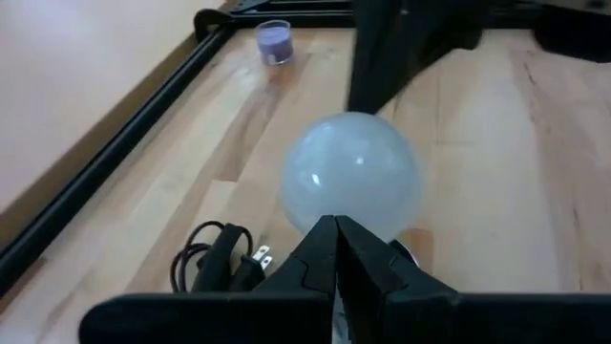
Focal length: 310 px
1. How much more remote from the camera is the small purple cup at (275, 40) than pixel (552, 79)? Round it.
About 3 inches further away.
2. How far is pixel (327, 194) from me, looking through this camera? Round it.
Depth: 5 inches.
3. In three-dimensional space, how far apart are the small purple cup at (275, 40) and pixel (478, 178)? Round it.
I'd say 12 inches.
4. Quick one: pixel (518, 73) nearer the lens than pixel (478, 178)?
no
5. From the camera, how far is pixel (595, 69)? Round it.
The camera is 14 inches from pixel (595, 69).
6. How far off is pixel (215, 169) from whoever took this picture? Round it.
About 13 inches.
7. What depth does the camera see pixel (587, 74) at? Round it.
It's about 14 inches away.
8. How far are pixel (215, 169) and pixel (595, 69) from each other? Round it.
Somewhere around 17 inches.
